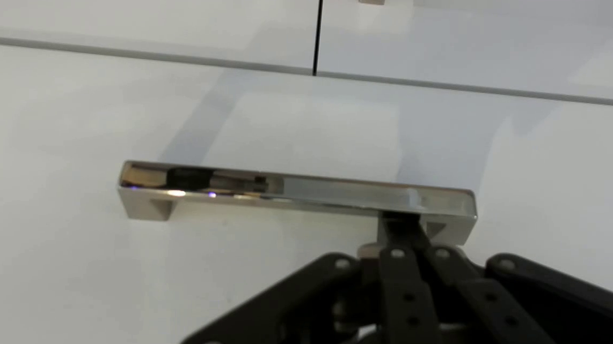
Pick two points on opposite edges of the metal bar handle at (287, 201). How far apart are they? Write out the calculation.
Physical size ≈ 14.1 cm
Endpoints: (118, 188), (477, 216)
Size in pixels = sqrt((477 - 118)^2 + (216 - 188)^2) = 360 px
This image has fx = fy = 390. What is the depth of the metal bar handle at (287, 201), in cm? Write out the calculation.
Distance = focal length * physical size / size in pixels = 390 * 14.1 / 360 = 15.3 cm
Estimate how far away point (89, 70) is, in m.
0.203
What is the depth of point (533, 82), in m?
0.226
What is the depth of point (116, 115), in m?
0.195
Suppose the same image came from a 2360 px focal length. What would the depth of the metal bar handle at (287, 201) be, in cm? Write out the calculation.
Distance = focal length * physical size / size in pixels = 2360 * 14.1 / 360 = 92.4 cm
